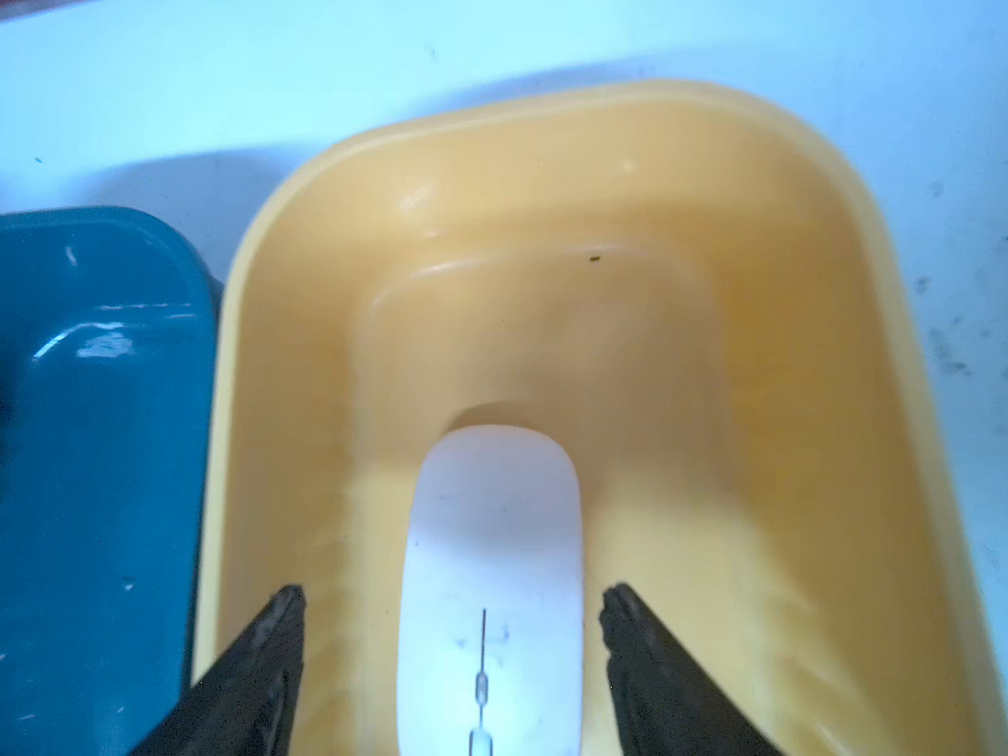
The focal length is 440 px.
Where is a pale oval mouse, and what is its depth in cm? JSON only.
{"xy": [493, 547], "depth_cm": 13.4}
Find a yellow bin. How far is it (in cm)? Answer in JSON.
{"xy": [579, 136], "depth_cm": 12.6}
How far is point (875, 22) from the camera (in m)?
0.173
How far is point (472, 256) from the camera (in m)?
0.176
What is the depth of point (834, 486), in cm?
11.4
